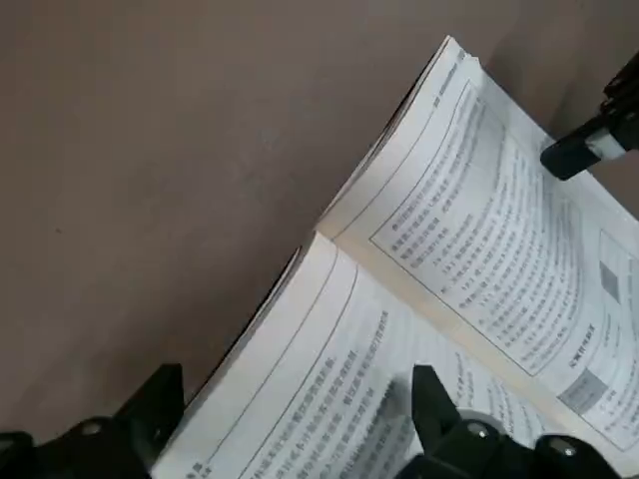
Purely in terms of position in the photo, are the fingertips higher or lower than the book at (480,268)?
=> lower
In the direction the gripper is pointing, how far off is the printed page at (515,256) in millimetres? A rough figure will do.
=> 49 millimeters
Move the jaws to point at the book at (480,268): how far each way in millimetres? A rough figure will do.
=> right: 87 millimeters, then up: 34 millimeters
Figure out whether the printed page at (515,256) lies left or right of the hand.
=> right
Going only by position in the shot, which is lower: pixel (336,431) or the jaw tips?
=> pixel (336,431)
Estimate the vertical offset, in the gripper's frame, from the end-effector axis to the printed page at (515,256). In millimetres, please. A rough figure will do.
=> up: 39 millimeters
